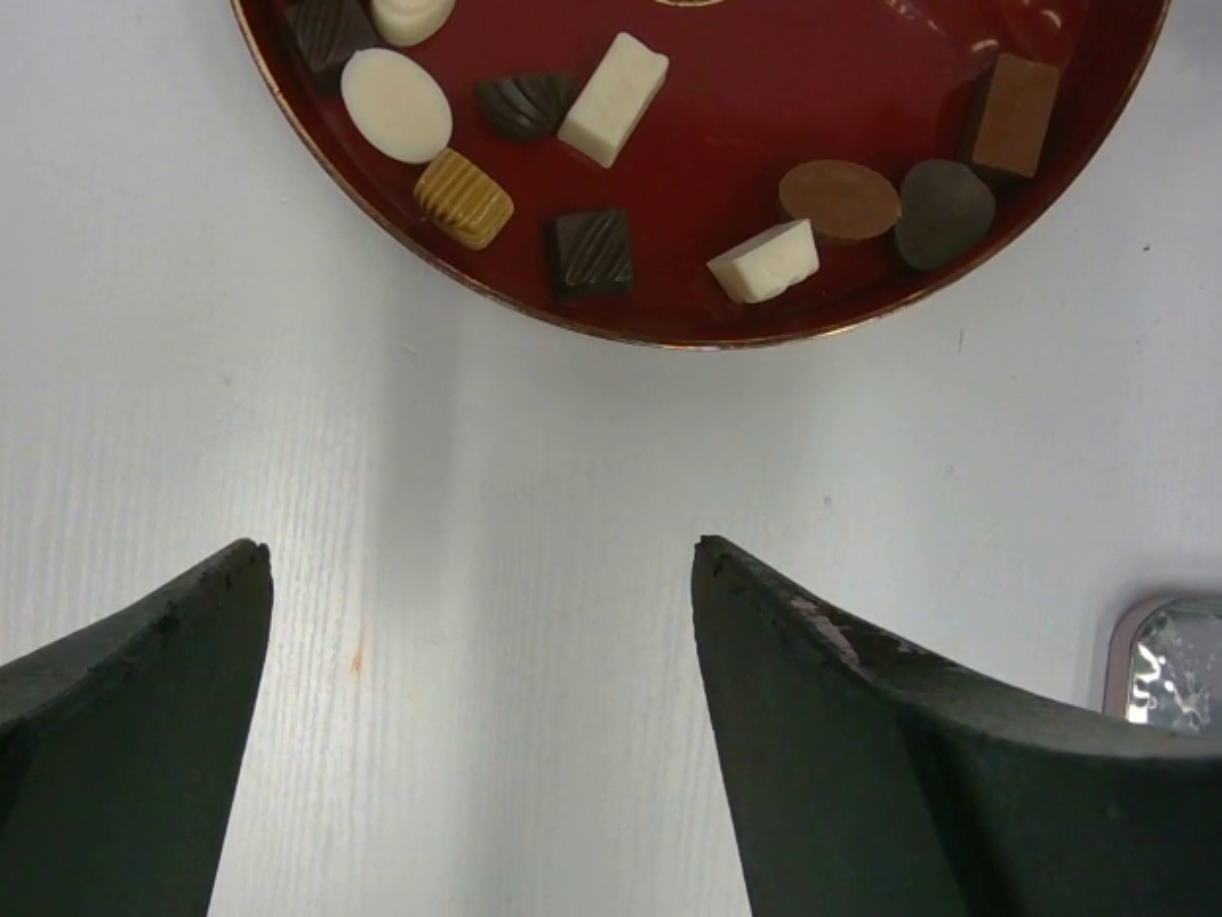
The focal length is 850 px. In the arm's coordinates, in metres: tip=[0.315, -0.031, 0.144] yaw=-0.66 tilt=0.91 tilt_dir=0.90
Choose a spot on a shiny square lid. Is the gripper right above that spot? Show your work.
Shiny square lid: pixel (1219, 662)
Spot straight below the gripper: (477, 515)
Offset right in the image ≈ 0.253 m
Offset up in the image ≈ -0.052 m
Image right, in the arm's axes = (cos(yaw), sin(yaw)) = (cos(-0.66), sin(-0.66)) = (0.790, -0.613)
Image up, in the arm's axes = (-sin(yaw), cos(yaw)) = (0.613, 0.790)
Move = offset right * image right + offset up * image up = 0.253 * (0.790, -0.613) + (-0.052) * (0.613, 0.790) = (0.168, -0.196) m
New position = tip + move = (0.315, -0.031) + (0.168, -0.196) = (0.483, -0.227) m
Length of the move = sqrt(0.168^2 + (-0.196)^2) = 0.258 m
Lined up (within 0.02 m)? 0.258 >= 0.02, so no
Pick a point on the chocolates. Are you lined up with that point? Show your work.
Chocolates: pixel (614, 101)
Spot straight below the gripper: (477, 515)
Offset right in the image ≈ 0.044 m
Offset up in the image ≈ 0.129 m
Image right, in the arm's axes = (cos(yaw), sin(yaw)) = (cos(-0.66), sin(-0.66)) = (0.790, -0.613)
Image up, in the arm's axes = (-sin(yaw), cos(yaw)) = (0.613, 0.790)
Move = offset right * image right + offset up * image up = 0.044 * (0.790, -0.613) + 0.129 * (0.613, 0.790) = (0.114, 0.075) m
New position = tip + move = (0.315, -0.031) + (0.114, 0.075) = (0.429, 0.044) m
Length of the move = sqrt(0.114^2 + 0.075^2) = 0.136 m
Lined up (within 0.02 m)? 0.136 >= 0.02, so no
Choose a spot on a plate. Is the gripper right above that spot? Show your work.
Plate: pixel (744, 91)
Spot straight below the gripper: (477, 515)
Offset right in the image ≈ 0.089 m
Offset up in the image ≈ 0.140 m
Image right, in the arm's axes = (cos(yaw), sin(yaw)) = (cos(-0.66), sin(-0.66)) = (0.790, -0.613)
Image up, in the arm's axes = (-sin(yaw), cos(yaw)) = (0.613, 0.790)
Move = offset right * image right + offset up * image up = 0.089 * (0.790, -0.613) + 0.140 * (0.613, 0.790) = (0.156, 0.056) m
New position = tip + move = (0.315, -0.031) + (0.156, 0.056) = (0.471, 0.025) m
Length of the move = sqrt(0.156^2 + 0.056^2) = 0.166 m
Lined up (within 0.02 m)? 0.166 >= 0.02, so no
